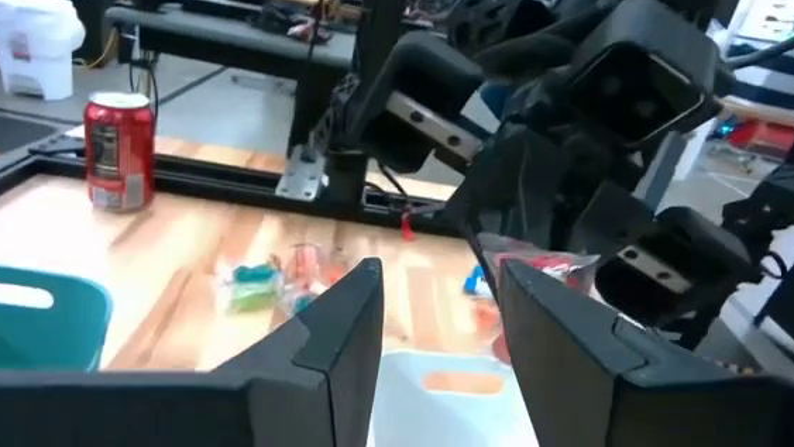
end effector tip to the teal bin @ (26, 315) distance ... 319 millimeters
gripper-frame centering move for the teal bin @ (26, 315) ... left: 255 millimeters and down: 117 millimeters
